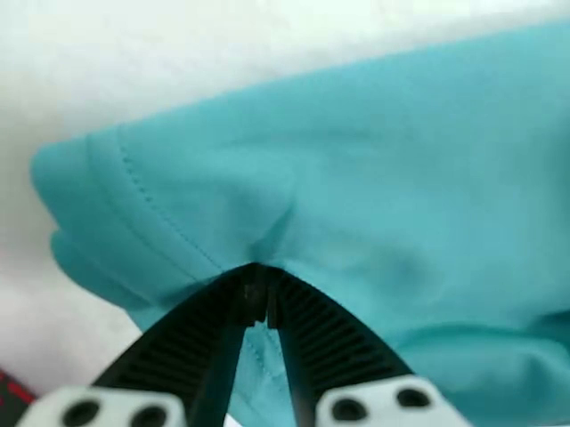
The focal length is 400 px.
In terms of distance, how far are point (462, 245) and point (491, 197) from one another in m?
0.02

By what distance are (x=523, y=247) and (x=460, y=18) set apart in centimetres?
7.8

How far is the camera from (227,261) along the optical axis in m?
0.13

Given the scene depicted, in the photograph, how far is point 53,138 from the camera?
4.41 inches

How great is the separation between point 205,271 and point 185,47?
67 mm

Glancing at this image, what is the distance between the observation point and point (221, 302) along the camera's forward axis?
10.6cm

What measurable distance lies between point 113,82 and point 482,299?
0.14m

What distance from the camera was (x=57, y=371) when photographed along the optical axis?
17.3 cm

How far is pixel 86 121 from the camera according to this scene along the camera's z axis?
0.11m

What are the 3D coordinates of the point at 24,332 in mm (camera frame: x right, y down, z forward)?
(-97, 48, 157)

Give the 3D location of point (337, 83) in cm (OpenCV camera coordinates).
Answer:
(1.6, -3.2, 10.3)

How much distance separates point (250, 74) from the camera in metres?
0.10

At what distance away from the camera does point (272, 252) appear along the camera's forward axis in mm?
130

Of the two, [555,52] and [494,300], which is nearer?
[555,52]

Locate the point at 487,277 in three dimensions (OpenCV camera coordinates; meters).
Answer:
(0.073, 0.024, 0.140)

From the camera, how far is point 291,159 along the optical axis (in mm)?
116

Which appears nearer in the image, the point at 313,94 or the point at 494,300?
the point at 313,94

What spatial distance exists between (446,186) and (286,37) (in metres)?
0.06

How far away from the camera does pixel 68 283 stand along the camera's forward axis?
143 millimetres

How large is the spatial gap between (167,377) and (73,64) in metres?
0.08
